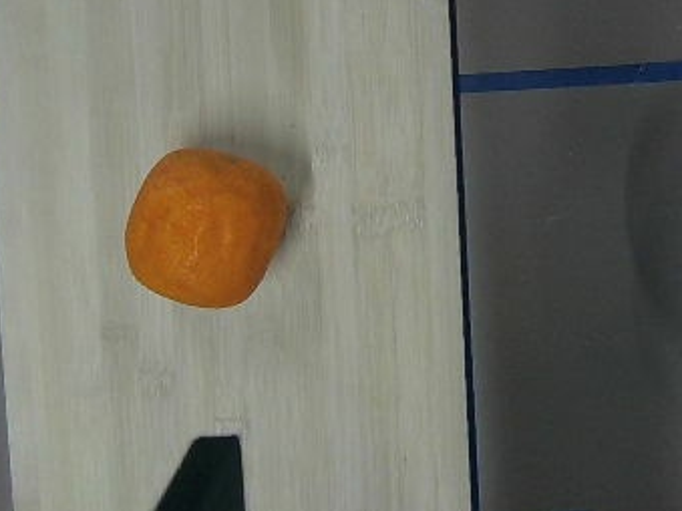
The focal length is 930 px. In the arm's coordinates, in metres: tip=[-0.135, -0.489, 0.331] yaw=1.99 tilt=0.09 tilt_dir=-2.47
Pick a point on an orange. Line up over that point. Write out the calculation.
Orange: at (208, 218)
Spot straight below the gripper: (473, 233)
Error right in the picture ≈ -0.125 m
Error up in the picture ≈ 0.019 m
Picture right, in the arm's axes = (cos(yaw), sin(yaw)) = (cos(1.99), sin(1.99)) = (-0.407, 0.913)
Picture up, in the arm's axes = (-sin(yaw), cos(yaw)) = (-0.913, -0.407)
Move = error right × picture right + error up × picture up = -0.125 × (-0.407, 0.913) + 0.019 × (-0.913, -0.407) = (0.034, -0.122) m
Target = tip + move = (-0.135, -0.489) + (0.034, -0.122) = (-0.101, -0.611) m
Length of the move = √(0.034² + (-0.122)²) = 0.127 m
Lined up before the move (within 0.02 m)? 0.127 ≥ 0.02, so no
